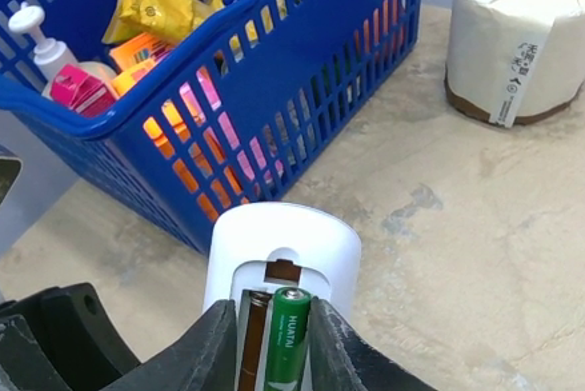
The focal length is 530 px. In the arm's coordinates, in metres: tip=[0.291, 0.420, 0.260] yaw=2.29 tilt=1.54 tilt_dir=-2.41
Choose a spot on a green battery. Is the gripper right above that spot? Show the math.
Green battery: at (289, 312)
Where the gripper would land: (270, 311)
Error right in the image ≈ 0.007 m
Error up in the image ≈ -0.003 m
Image right, in the arm's axes = (cos(yaw), sin(yaw)) = (cos(2.29), sin(2.29)) = (-0.659, 0.752)
Image up, in the arm's axes = (-sin(yaw), cos(yaw)) = (-0.752, -0.659)
Move = error right × image right + error up × image up = 0.007 × (-0.659, 0.752) + (-0.003) × (-0.752, -0.659) = (-0.002, 0.007) m
Target = tip + move = (0.291, 0.420) + (-0.002, 0.007) = (0.289, 0.427) m
Length of the move = √((-0.002)² + 0.007²) = 0.007 m
Lined up (within 0.02 m)? 0.007 < 0.02, so yes
